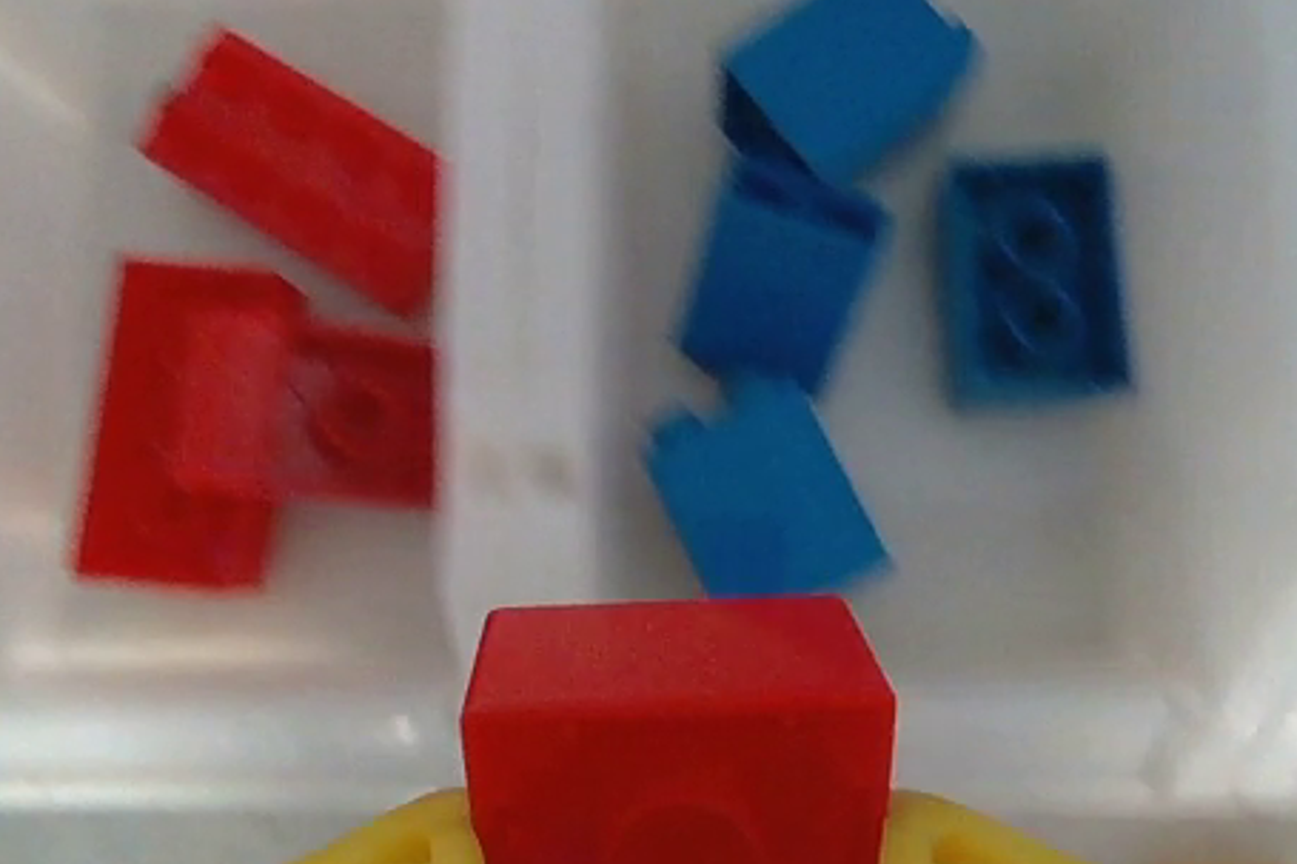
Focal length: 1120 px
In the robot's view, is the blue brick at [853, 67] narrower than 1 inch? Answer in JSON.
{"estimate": false}
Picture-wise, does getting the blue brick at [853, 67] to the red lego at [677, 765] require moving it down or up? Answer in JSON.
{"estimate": "down"}
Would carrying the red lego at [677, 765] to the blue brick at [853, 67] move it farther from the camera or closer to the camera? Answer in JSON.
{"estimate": "farther"}
